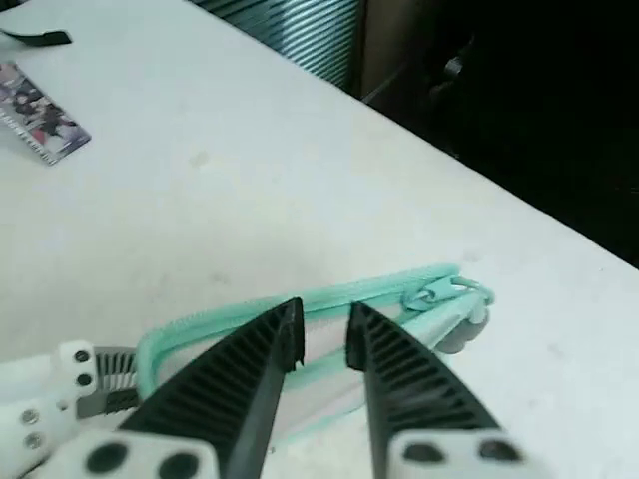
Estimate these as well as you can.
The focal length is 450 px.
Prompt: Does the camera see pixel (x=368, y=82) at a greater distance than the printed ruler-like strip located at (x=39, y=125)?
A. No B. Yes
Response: B.

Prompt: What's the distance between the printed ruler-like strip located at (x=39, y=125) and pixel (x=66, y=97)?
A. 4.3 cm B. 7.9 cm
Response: B.

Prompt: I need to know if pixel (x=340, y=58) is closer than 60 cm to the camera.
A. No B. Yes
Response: A.

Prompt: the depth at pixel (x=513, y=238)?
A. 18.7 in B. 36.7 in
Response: A.

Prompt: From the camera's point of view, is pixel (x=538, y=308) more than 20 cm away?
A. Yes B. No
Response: A.

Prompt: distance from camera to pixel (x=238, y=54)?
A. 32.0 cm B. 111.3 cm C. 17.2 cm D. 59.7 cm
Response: D.

